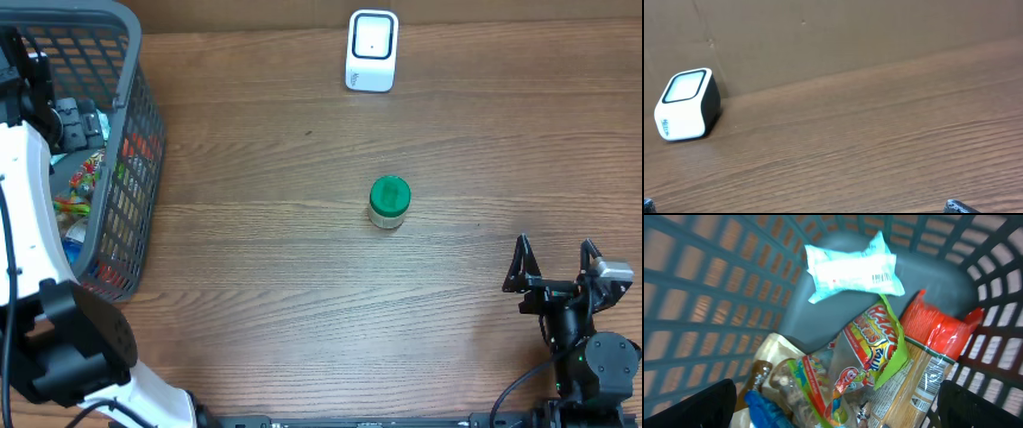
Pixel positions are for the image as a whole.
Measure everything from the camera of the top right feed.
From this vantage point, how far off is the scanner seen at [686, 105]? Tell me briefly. Close to 491mm.
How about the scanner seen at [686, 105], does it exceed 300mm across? no
